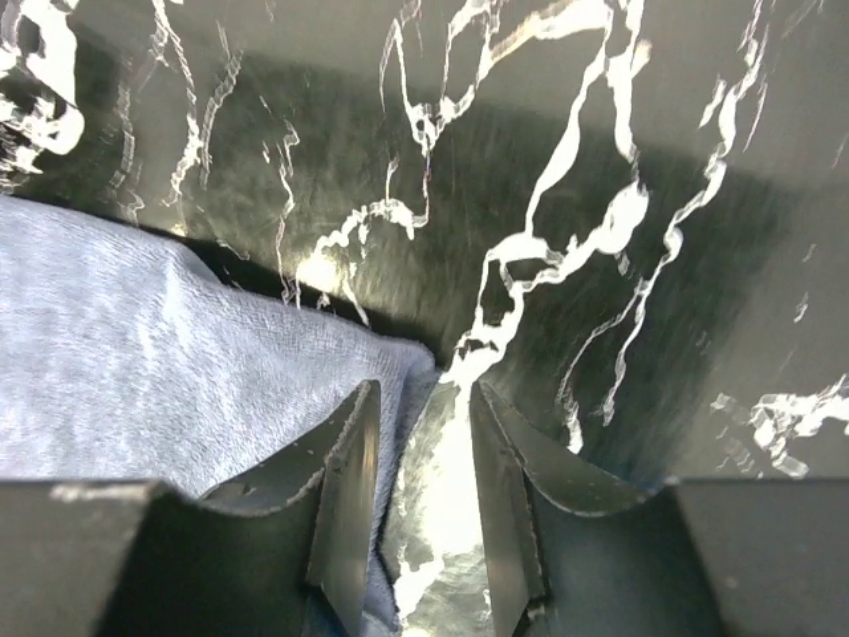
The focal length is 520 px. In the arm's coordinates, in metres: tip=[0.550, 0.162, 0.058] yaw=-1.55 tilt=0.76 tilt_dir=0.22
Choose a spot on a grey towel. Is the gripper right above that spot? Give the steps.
Grey towel: pixel (142, 368)
Spot straight below the gripper: (447, 361)
Error right in the picture ≈ -0.130 m
Error up in the picture ≈ -0.006 m
Picture right, in the arm's axes = (cos(yaw), sin(yaw)) = (cos(-1.55), sin(-1.55)) = (0.021, -1.000)
Picture up, in the arm's axes = (-sin(yaw), cos(yaw)) = (1.000, 0.021)
Move = error right × picture right + error up × picture up = -0.130 × (0.021, -1.000) + (-0.006) × (1.000, 0.021) = (-0.009, 0.130) m
Target = tip + move = (0.550, 0.162) + (-0.009, 0.130) = (0.541, 0.292) m
Length of the move = √((-0.009)² + 0.130²) = 0.130 m
Lined up (within 0.02 m)? 0.130 ≥ 0.02, so no
